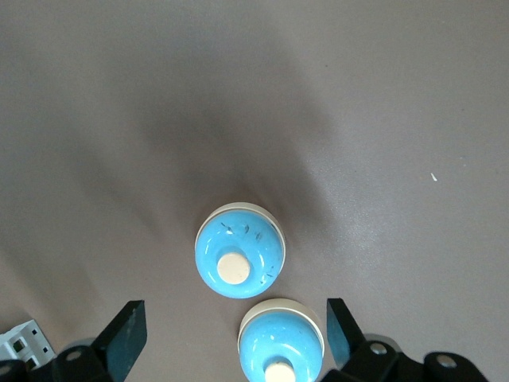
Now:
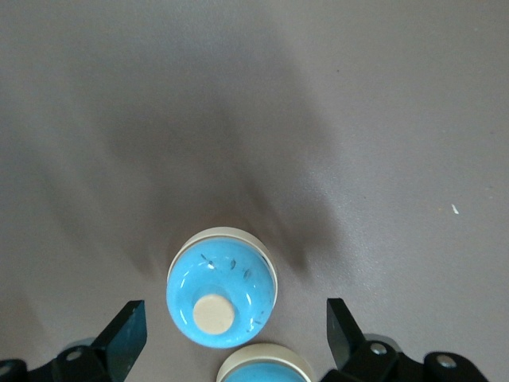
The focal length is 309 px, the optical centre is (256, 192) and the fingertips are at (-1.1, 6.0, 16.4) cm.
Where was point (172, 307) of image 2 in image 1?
[201, 266]
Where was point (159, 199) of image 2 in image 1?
[185, 181]
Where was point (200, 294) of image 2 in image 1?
[222, 253]
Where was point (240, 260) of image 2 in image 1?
[252, 226]
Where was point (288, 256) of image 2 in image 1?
[293, 224]
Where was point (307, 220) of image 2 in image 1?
[308, 193]
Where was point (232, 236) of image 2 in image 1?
[246, 208]
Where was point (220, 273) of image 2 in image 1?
[237, 236]
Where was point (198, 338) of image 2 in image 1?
[222, 289]
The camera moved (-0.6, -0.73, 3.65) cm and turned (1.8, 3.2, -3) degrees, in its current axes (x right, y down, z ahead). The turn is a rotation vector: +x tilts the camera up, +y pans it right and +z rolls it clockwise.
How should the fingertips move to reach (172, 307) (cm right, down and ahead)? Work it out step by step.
In image 1: (201, 266)
Lens distortion: small
Corrected for the turn = (201, 266) rotated by (-1.8, -3.2, 3) degrees = (178, 274)
Parallax in y = 274 − 307 = -33 px
Pixels from centre = 274 − 192 = 82 px
Depth = (focal length × move down − pixels from centre × move ahead) / parallax = (309 × (-0.73) − 82 × 3.65) / (-33) = (-225.57 − 299.3) / (-33) = -524.87 / (-33) = 15.9 cm
Right of the camera = (x − centre x) × depth / focal length = (172 − 256) × 15.9 / 309 = -4.3 cm
Down from the camera = (y − centre y) × depth / focal length = (307 − 192) × 15.9 / 309 = 5.9 cm
From the fingertips = (right, down, depth) − fingertips = (-4.3, 5.9, 15.9) − (-1.1, 6.0, 16.4) = (-3.2, -0.1, -0.5) cm
Between the fingers? maybe
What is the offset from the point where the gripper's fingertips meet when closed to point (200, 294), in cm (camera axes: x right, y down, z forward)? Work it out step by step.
In image 1: (222, 253)
Lens distortion: small
Corrected for the turn = (222, 253) rotated by (-1.8, -3.2, 3) degrees = (201, 261)
Parallax in y = 261 − 294 = -33 px
Pixels from centre = 261 − 192 = 69 px
Depth = (focal length × move down − pixels from centre × move ahead) / parallax = (309 × (-0.73) − 69 × 3.65) / (-33) = (-225.57 − 251.85) / (-33) = -477.42 / (-33) = 14.5 cm
Right of the camera = (x − centre x) × depth / focal length = (200 − 256) × 14.5 / 309 = -2.6 cm
Down from the camera = (y − centre y) × depth / focal length = (294 − 192) × 14.5 / 309 = 4.8 cm
From the fingertips = (right, down, depth) − fingertips = (-2.6, 4.8, 14.5) − (-1.1, 6.0, 16.4) = (-1.5, -1.2, -1.9) cm
Between the fingers? maybe
